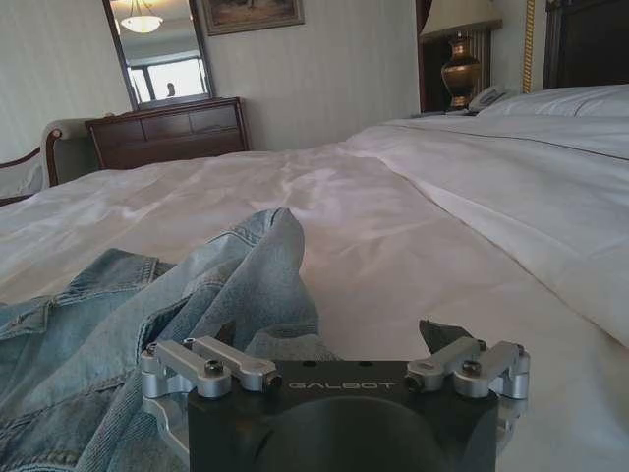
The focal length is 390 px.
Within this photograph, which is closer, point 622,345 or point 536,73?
point 622,345

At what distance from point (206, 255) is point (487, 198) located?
1.068 feet

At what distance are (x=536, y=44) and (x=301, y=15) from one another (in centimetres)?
196.9

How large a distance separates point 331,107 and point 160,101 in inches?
57.81

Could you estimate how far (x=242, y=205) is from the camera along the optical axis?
735 mm

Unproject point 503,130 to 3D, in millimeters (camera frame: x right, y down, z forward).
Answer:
(364, -204, 718)

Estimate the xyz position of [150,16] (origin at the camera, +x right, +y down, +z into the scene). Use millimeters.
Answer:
(-1261, -1768, 3028)

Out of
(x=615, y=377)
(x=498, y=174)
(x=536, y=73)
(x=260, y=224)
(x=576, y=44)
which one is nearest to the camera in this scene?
(x=615, y=377)

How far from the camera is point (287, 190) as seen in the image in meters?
0.79

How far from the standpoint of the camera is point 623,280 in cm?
26.5

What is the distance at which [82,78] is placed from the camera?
3150 millimetres

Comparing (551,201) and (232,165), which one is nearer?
(551,201)

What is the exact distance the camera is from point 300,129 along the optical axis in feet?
11.34

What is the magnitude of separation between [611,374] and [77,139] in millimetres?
3293

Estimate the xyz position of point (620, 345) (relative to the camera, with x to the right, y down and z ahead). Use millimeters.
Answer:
(193, 66, 236)

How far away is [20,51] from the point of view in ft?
9.99

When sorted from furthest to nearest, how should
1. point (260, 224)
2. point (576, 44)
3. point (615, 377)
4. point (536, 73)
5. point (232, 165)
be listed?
point (536, 73), point (576, 44), point (232, 165), point (260, 224), point (615, 377)

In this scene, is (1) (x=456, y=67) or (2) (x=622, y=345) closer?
(2) (x=622, y=345)

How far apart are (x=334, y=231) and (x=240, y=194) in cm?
32.8

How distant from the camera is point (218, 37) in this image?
315.9 cm

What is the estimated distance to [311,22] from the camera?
3.18 m

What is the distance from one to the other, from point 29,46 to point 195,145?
5.166 ft

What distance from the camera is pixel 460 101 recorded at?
2218 millimetres
